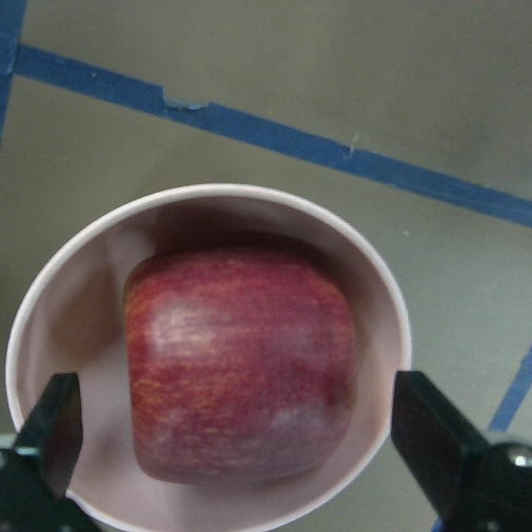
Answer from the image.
How much should the end effector move right or left, up or down, and forward or back to get to the bowl at pixel x=67, y=329? Give it in mm.

55 left, 14 up, 14 forward

which way in the cam pic up or down so the jaws face the apple

up

